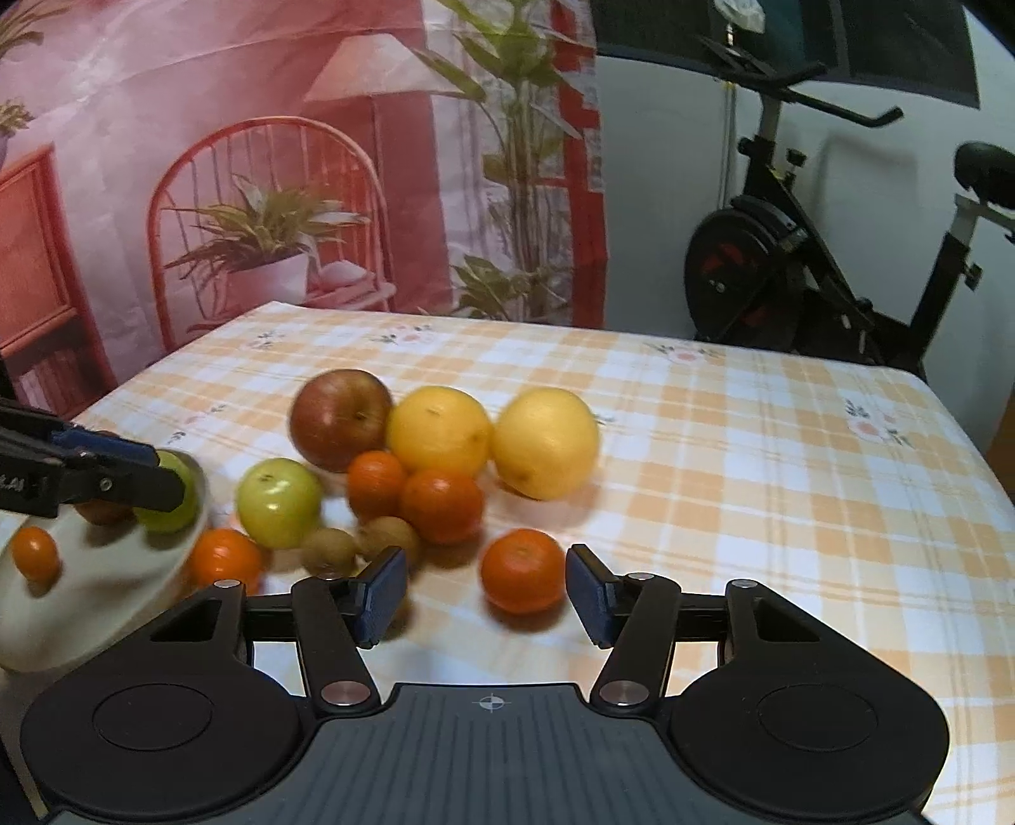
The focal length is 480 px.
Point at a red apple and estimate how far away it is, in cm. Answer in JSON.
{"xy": [340, 414], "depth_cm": 25.8}
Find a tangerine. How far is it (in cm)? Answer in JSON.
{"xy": [523, 565], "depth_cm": 18.1}
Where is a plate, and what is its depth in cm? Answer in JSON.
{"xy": [121, 574], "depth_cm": 21.1}
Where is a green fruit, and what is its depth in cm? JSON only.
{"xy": [157, 522], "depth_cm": 22.2}
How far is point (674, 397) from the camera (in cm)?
32.8
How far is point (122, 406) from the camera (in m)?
0.420
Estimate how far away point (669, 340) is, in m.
0.423
